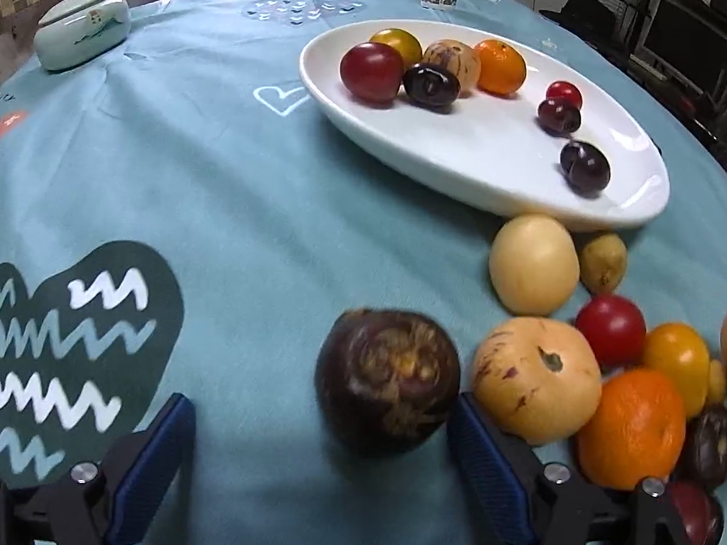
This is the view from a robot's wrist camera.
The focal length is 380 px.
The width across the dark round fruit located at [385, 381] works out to 4.2 centimetres.
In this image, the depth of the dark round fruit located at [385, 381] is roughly 9.9 centimetres.
